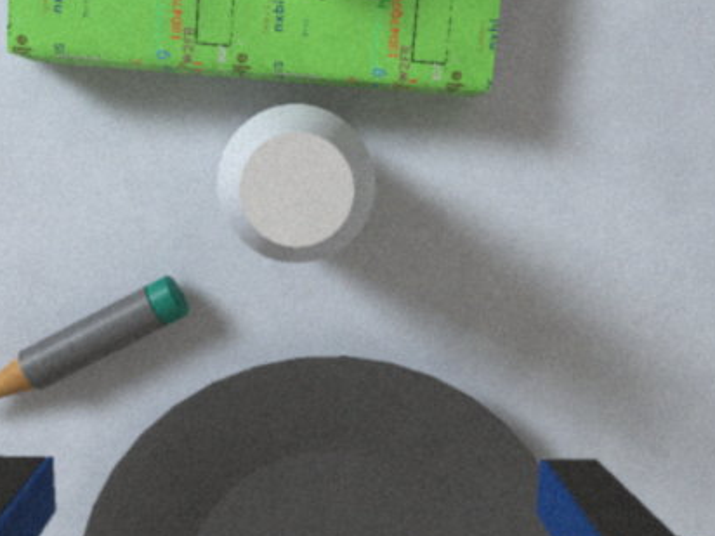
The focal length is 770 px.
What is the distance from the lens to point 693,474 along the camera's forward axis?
352 millimetres

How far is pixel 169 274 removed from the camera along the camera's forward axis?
0.320 metres

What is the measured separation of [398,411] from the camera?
0.324m

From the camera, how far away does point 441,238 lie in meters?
0.327

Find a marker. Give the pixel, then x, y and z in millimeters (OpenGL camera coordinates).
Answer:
[87,340], at (-108, -29, -303)

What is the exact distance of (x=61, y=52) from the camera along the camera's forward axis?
0.278m

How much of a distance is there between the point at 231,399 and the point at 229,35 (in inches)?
5.66

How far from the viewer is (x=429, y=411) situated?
1.061ft

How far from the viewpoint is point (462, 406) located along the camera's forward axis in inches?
12.67

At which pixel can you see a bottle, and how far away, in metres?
(295,183), 0.201 metres

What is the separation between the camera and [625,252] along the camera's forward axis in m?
0.334

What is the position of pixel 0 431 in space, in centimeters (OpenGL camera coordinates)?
(-15.3, -7.0, -32.4)

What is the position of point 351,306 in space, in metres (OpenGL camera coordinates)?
(-0.003, -0.016, -0.328)
